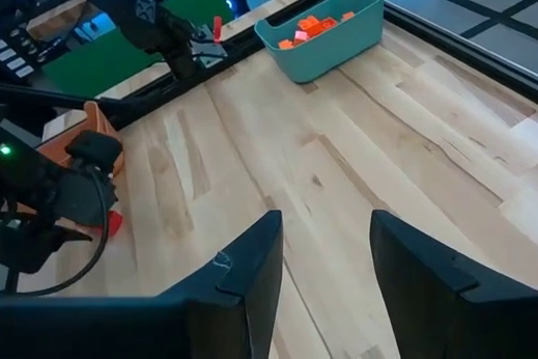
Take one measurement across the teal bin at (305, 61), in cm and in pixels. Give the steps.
Actual size ~ 18.9 cm
Opposite edges: (272, 56), (383, 7)
Size in the image = sqrt((383 - 272)**2 + (56 - 7)**2) = 121 px
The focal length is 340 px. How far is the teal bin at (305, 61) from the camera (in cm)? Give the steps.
Distance = focal length * actual size / size in the image = 340 * 18.9 / 121 = 53.1 cm
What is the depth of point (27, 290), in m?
0.473
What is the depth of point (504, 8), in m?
1.867
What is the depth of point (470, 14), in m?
1.930
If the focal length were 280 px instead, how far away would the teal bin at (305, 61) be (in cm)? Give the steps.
Distance = focal length * actual size / size in the image = 280 * 18.9 / 121 = 43.7 cm
